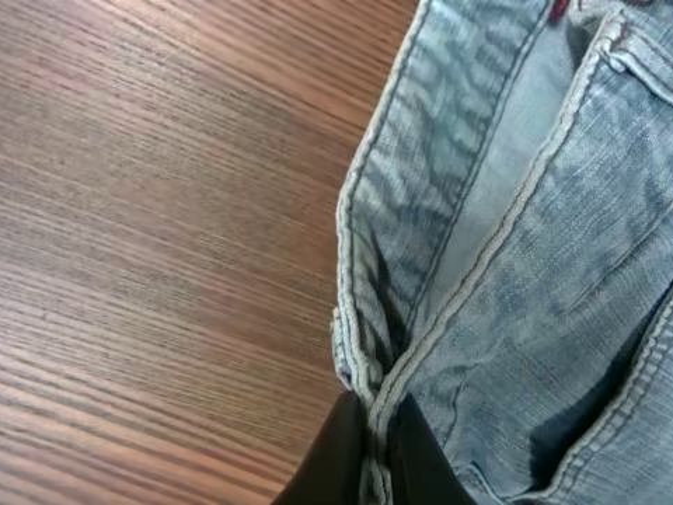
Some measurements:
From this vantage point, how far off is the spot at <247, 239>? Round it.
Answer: 17 cm
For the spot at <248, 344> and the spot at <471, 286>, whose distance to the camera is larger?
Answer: The spot at <248, 344>
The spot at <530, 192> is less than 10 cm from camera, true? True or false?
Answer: False
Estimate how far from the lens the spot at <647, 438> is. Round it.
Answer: 16 cm
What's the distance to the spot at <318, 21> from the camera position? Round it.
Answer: 15 cm
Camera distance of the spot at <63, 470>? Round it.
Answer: 18 cm
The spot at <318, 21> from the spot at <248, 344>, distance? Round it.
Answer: 12 cm
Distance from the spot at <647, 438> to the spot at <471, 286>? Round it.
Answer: 10 cm
